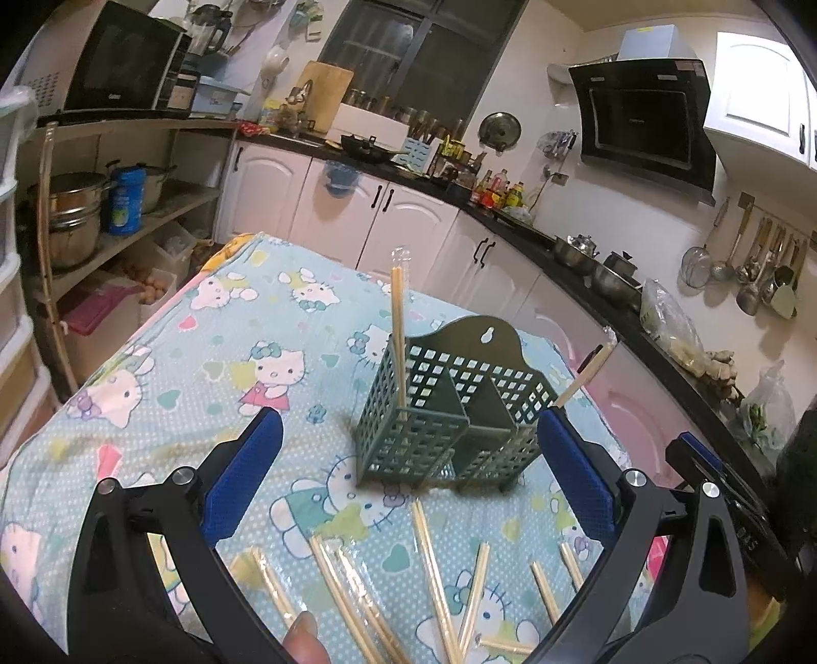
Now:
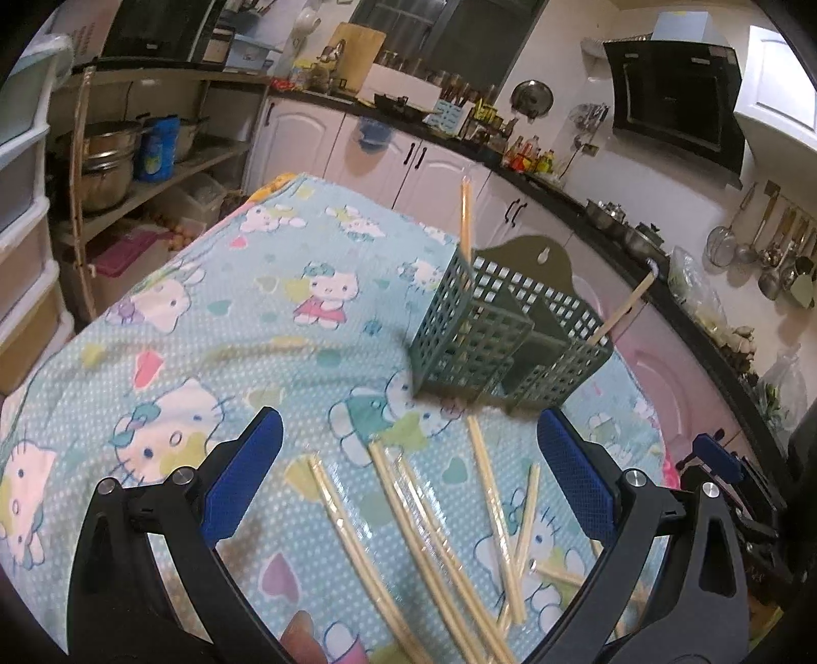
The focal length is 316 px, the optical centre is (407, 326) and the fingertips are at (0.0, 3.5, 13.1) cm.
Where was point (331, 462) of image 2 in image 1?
[274, 555]
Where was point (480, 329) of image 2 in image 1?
[412, 427]
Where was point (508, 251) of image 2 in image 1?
[448, 335]
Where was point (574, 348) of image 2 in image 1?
[521, 432]
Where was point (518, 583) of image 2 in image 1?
[462, 658]
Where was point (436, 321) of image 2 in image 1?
[372, 414]
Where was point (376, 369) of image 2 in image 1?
[318, 460]
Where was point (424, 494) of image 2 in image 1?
[364, 582]
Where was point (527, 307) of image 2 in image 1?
[470, 393]
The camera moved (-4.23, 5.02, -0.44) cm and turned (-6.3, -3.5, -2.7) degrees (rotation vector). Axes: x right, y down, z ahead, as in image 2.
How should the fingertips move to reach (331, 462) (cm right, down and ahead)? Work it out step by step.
In image 1: (274, 555)
Lens distortion: too large to triangulate
Depth ≈ 19.8 cm
Right of the camera ≈ -5.2 cm
Down from the camera ≈ 9.3 cm
From the fingertips = (right, down, depth) - fingertips = (-5.2, 9.3, 19.8) - (0.0, 3.5, 13.1) = (-5.2, 5.8, 6.7) cm
Is that point where the fingertips would close? no
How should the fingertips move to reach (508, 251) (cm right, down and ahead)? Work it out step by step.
In image 1: (448, 335)
Lens distortion: too large to triangulate
Depth ≈ 27.8 cm
Right of the camera ≈ 9.4 cm
Down from the camera ≈ -7.0 cm
From the fingertips = (right, down, depth) - fingertips = (9.4, -7.0, 27.8) - (0.0, 3.5, 13.1) = (9.4, -10.5, 14.7) cm
Is that point where the fingertips would close? no
